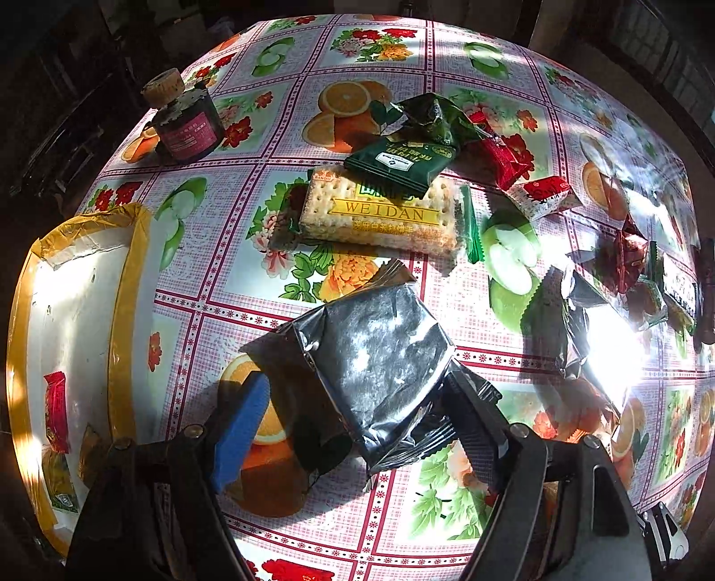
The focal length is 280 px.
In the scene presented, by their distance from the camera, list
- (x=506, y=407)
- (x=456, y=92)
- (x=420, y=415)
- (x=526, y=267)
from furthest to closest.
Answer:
(x=456, y=92) → (x=526, y=267) → (x=506, y=407) → (x=420, y=415)

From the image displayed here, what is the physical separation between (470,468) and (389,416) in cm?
7.0

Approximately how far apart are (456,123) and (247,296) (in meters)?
0.183

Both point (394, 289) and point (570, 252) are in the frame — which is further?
point (570, 252)

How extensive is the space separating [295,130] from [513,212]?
18.8 centimetres

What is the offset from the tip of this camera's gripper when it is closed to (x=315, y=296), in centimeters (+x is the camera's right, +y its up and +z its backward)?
(-2.2, 3.7, -2.1)

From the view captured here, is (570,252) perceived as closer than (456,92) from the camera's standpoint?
Yes

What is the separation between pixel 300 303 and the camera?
0.150m

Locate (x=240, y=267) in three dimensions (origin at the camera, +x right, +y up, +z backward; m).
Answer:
(-0.072, 0.021, -0.160)

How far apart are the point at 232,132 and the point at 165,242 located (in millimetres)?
127

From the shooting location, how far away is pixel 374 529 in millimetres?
108

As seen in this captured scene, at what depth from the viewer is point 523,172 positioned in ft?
0.554

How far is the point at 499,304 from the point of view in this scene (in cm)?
14.5

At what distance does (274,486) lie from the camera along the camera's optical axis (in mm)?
117

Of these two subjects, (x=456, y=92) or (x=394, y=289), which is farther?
(x=456, y=92)

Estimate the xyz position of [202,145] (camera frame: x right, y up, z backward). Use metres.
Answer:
(-0.138, 0.139, -0.188)

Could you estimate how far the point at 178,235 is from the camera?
17.0 centimetres

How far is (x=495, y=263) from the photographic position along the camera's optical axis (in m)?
0.153

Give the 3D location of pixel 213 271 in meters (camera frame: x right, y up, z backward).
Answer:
(-0.093, 0.019, -0.160)

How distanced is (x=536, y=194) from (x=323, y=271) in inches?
6.19

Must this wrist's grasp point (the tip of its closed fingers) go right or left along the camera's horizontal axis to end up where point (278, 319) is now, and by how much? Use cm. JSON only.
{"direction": "left", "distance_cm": 4.3}

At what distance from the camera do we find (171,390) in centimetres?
13.5

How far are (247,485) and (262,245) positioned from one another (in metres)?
0.143

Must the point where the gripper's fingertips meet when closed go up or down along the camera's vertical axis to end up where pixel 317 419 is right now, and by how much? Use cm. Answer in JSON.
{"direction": "down", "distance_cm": 2.6}

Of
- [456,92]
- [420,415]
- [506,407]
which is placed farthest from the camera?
[456,92]

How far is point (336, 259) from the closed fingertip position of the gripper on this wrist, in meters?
0.066

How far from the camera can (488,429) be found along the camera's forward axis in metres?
0.072
